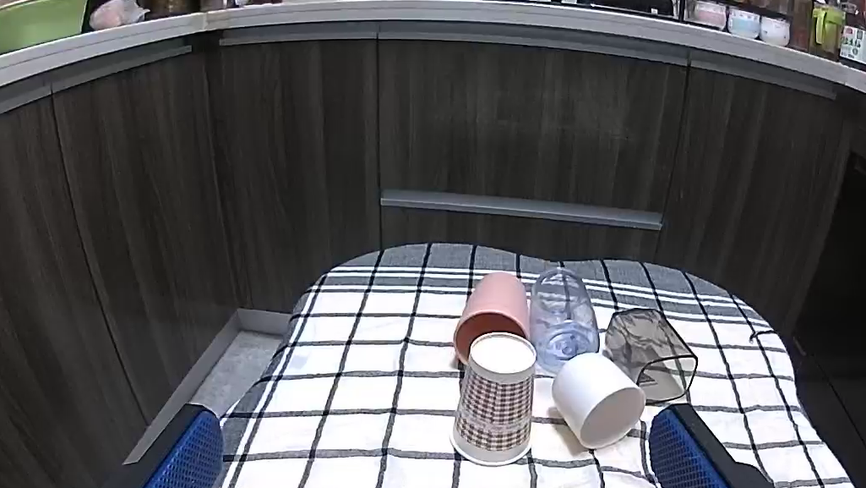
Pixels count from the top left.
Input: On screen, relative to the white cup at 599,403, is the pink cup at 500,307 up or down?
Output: Up
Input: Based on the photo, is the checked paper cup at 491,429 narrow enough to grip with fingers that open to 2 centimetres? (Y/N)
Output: N
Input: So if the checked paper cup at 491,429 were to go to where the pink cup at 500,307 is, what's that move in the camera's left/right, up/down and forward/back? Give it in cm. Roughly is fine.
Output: Right 2 centimetres; up 9 centimetres; forward 10 centimetres
